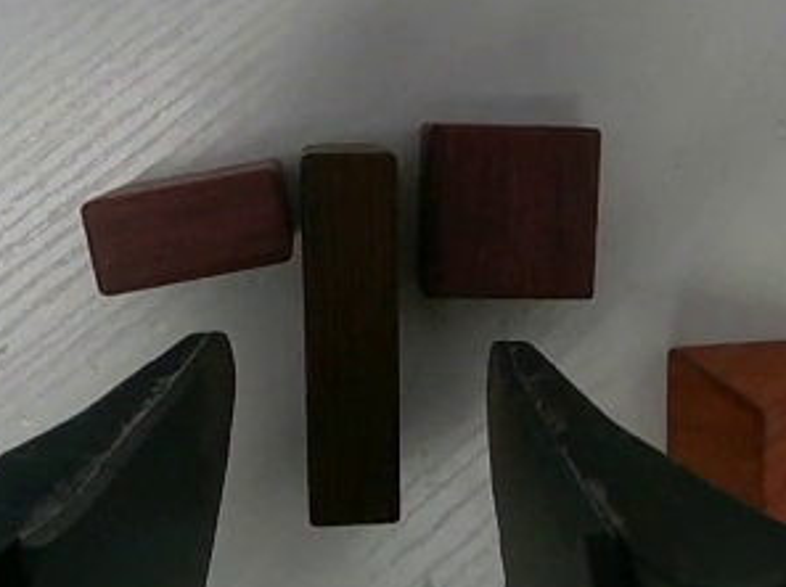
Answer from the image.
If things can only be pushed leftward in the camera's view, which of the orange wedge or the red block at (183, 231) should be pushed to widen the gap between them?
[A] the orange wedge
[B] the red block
B
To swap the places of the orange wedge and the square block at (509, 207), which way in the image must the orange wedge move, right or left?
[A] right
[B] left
B
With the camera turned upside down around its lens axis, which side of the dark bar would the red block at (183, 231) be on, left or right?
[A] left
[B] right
B
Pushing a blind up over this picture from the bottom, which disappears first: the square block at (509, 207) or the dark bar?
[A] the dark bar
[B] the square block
A
